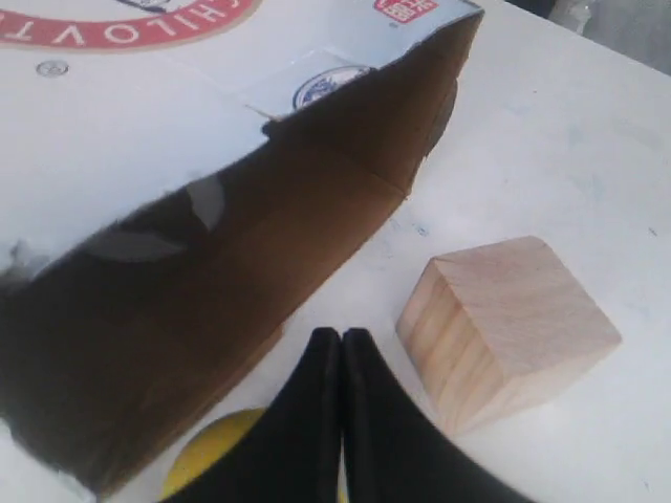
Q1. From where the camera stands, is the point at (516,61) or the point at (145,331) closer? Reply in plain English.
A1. The point at (145,331), I think.

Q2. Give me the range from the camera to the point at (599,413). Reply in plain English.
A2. It's 25.5 cm away.

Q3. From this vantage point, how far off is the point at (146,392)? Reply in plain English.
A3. The depth is 21.7 cm.

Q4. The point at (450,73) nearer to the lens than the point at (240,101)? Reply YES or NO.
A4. NO

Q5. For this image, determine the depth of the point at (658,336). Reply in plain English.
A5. Maybe 29.6 cm.

